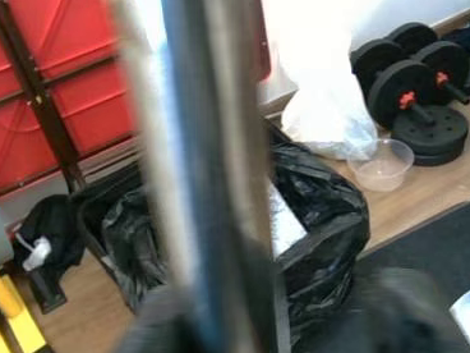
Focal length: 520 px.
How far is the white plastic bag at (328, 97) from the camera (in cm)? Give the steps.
True span ~ 31.3 cm
Opposite edges: (326, 36), (331, 156)
Apparent span = sqrt((331 - 326)**2 + (156 - 36)**2) = 120 px
Depth = focal length * true span / apparent span = 520 * 31.3 / 120 = 135.6 cm
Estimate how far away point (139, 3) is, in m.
0.074
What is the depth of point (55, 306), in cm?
119.6
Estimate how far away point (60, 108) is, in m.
1.169
